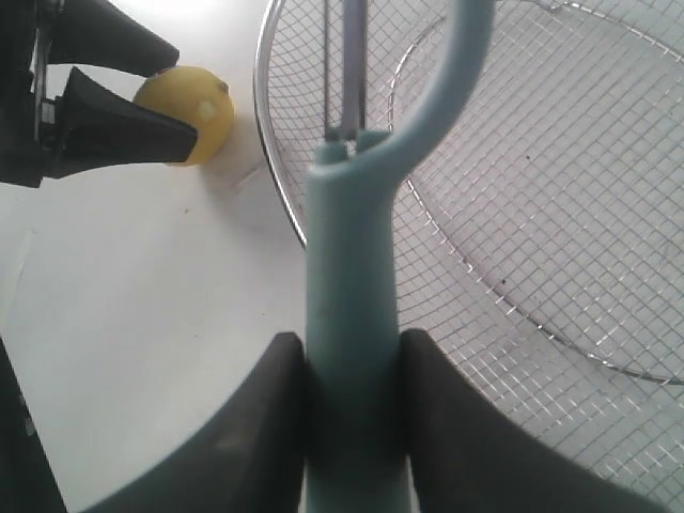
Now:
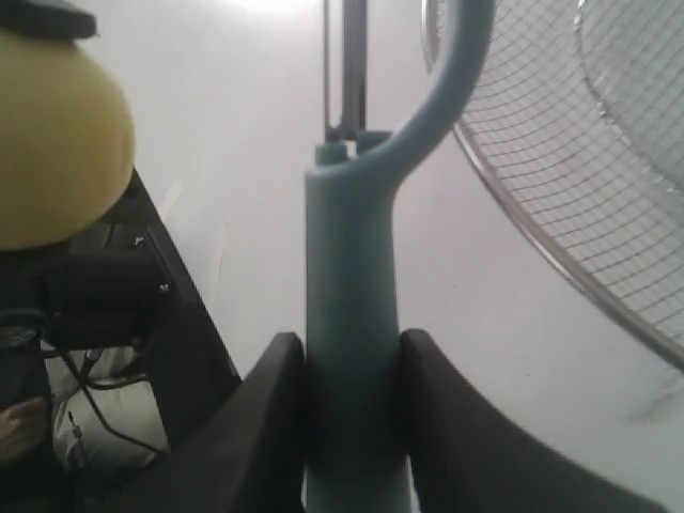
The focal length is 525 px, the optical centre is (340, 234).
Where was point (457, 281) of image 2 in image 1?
[270, 311]
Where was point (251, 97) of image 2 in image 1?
hidden
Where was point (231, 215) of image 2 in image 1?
[40, 223]
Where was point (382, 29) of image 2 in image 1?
[223, 57]
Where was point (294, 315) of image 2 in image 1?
[98, 338]
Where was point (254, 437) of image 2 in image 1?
on the gripper
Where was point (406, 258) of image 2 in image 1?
[224, 284]
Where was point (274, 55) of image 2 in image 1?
hidden
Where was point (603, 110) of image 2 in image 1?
hidden
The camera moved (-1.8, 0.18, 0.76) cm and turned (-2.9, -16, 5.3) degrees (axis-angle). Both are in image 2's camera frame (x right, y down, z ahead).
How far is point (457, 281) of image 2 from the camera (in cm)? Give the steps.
In image 1: (270, 311)
Lens distortion: small
Corrected for the turn = (270, 311) rotated by (2.9, 16, -5.3) degrees = (424, 283)
Disparity in x = 424 − 457 = -33 px
Pixels from centre = 424 − 340 = 84 px
Depth = (focal length × move right − pixels from centre × move ahead) ÷ disparity = (525 × (-1.8) − 84 × 0.76) ÷ (-33) = (-945 − 63.84) ÷ (-33) = -1008.84 ÷ (-33) = 30.6 cm
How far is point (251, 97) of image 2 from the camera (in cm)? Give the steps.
In image 1: hidden, so can't triangulate
Depth ≈ 46.0 cm
